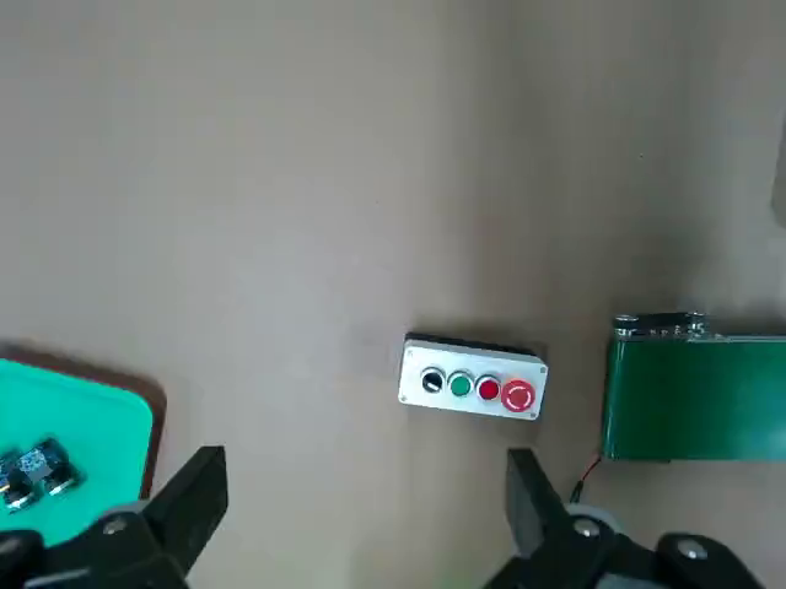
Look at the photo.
Could you tell me the width of the red button at [517, 392]? Give it in centimetres.
Answer: 3.8
